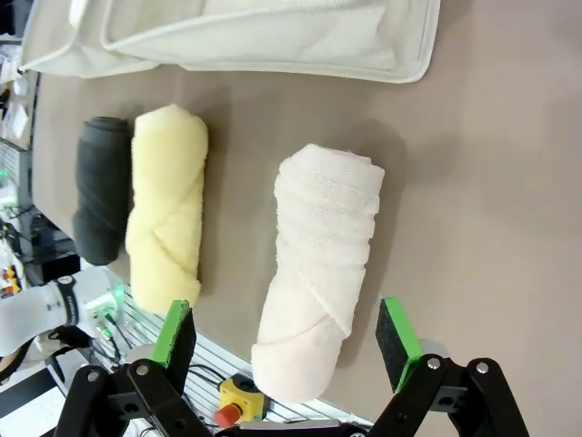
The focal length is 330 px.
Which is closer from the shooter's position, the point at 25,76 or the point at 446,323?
the point at 446,323

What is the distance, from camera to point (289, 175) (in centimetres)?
23.2

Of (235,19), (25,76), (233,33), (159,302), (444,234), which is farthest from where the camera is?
(25,76)

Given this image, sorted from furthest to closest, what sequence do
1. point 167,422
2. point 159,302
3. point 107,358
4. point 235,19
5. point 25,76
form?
1. point 25,76
2. point 107,358
3. point 159,302
4. point 235,19
5. point 167,422

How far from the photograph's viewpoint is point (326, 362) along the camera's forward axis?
254 millimetres

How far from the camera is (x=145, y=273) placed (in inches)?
12.75

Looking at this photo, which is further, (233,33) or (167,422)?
(233,33)

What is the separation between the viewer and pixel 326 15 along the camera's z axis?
0.481ft

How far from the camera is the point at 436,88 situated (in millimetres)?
225

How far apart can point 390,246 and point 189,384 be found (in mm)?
621

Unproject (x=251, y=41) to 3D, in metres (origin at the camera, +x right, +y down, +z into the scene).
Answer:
(-0.028, -0.127, 0.204)

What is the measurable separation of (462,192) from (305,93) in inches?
6.25

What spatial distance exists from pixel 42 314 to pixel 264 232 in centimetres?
64.0

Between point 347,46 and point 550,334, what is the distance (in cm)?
26.8

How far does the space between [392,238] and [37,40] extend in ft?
2.038

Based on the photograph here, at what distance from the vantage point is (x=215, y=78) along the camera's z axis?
327 millimetres

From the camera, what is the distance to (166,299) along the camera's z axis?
0.332 m

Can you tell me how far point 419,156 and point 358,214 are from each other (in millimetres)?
71

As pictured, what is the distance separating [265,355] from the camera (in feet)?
0.831

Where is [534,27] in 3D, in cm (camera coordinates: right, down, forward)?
(18.8, -15.3, 17.2)

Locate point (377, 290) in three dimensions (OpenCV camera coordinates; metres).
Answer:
(0.074, 0.057, 0.274)

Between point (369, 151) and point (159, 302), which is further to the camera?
point (159, 302)

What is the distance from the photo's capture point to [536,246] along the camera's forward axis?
20.3cm
